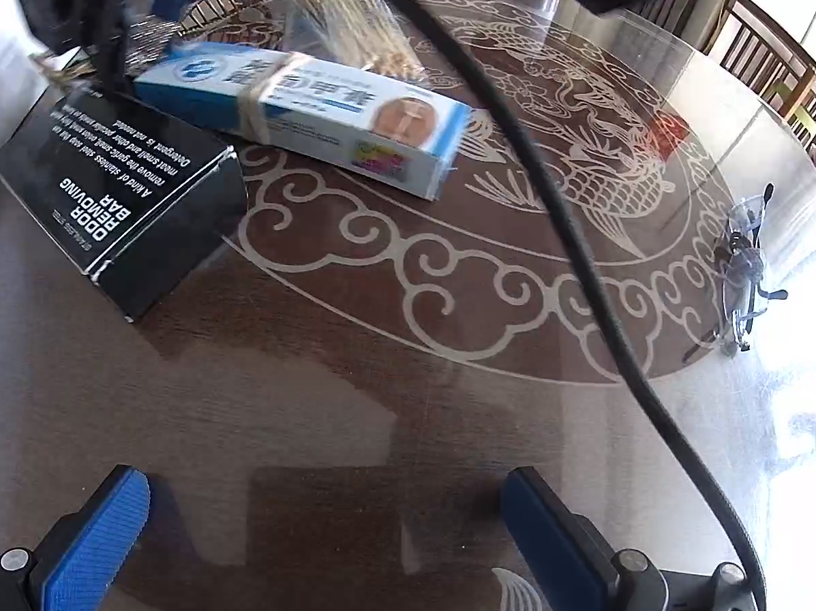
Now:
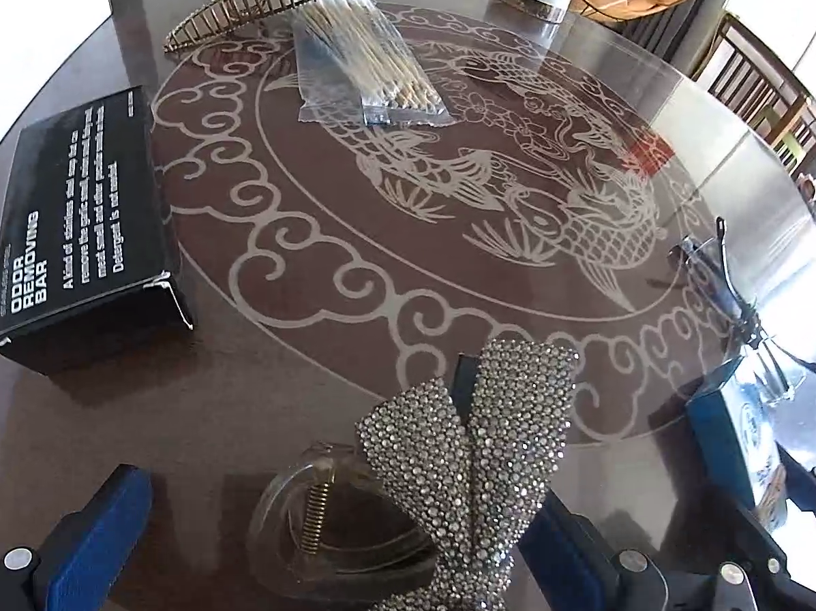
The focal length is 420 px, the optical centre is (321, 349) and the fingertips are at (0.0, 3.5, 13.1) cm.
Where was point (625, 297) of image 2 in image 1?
[633, 244]
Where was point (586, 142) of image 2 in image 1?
[587, 102]
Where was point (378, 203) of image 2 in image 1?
[379, 158]
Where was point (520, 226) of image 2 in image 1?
[523, 176]
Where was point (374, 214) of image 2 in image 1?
[376, 168]
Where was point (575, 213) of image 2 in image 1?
[578, 165]
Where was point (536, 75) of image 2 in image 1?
[536, 43]
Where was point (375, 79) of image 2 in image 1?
[356, 51]
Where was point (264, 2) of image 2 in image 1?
out of view
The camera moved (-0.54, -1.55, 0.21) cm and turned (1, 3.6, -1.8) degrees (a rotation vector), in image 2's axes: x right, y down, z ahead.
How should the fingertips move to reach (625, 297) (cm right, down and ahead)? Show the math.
Match in image 1: (633, 244)
Lens distortion: too large to triangulate
Depth ≈ 13.9 cm
Right of the camera ≈ 12.5 cm
Down from the camera ≈ -2.1 cm
From the fingertips = (right, down, depth) − fingertips = (12.5, -2.1, 13.9) − (0.0, 3.5, 13.1) = (12.5, -5.6, 0.8) cm
Between the fingers? no
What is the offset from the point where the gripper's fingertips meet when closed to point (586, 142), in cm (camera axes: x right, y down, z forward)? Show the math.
Match in image 1: (587, 102)
Lens distortion: too large to triangulate
Depth ≈ 17.8 cm
Right of the camera ≈ 14.7 cm
Down from the camera ≈ -11.5 cm
From the fingertips = (right, down, depth) − fingertips = (14.7, -11.5, 17.8) − (0.0, 3.5, 13.1) = (14.7, -15.0, 4.7) cm
Between the fingers? no
